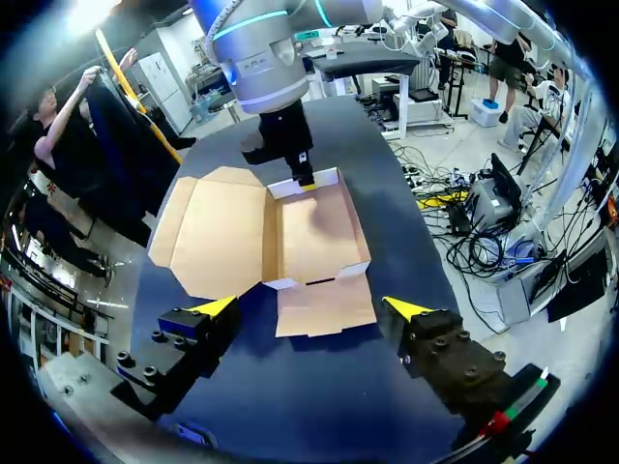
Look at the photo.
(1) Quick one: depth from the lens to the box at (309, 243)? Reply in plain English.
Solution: Somewhere near 33.8 cm.
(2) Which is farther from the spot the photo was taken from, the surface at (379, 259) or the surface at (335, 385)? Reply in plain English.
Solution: The surface at (379, 259) is the more distant one.
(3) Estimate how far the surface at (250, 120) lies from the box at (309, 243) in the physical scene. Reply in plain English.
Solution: I get 58.7 cm.
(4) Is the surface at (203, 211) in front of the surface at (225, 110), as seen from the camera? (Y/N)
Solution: Y
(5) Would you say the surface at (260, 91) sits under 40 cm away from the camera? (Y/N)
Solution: Y
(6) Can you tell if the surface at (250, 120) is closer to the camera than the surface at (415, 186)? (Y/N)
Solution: Y
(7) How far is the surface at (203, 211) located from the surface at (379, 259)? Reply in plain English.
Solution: Best guess: 28.7 cm.
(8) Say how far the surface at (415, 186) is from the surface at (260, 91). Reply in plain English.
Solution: ~128.5 cm
